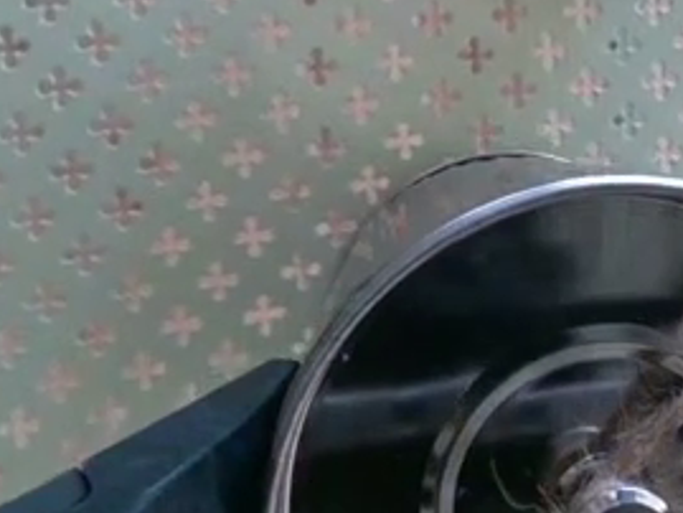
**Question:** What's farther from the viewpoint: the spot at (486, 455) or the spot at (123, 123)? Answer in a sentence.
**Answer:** The spot at (123, 123) sits farther back.

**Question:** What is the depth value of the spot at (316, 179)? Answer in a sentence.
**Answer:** The camera is 170 mm from the spot at (316, 179).

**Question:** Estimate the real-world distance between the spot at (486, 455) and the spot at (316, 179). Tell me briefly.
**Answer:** Around 92 mm.

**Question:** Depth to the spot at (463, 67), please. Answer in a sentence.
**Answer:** I'd estimate 167 mm.

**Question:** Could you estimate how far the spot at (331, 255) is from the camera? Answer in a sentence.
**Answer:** I'd say 171 mm.

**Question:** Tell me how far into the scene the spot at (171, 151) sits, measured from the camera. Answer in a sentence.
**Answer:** It's about 170 mm away.

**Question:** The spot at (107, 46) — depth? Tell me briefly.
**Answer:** About 168 mm.

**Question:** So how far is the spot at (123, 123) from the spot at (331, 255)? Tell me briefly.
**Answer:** Roughly 46 mm in a straight line.

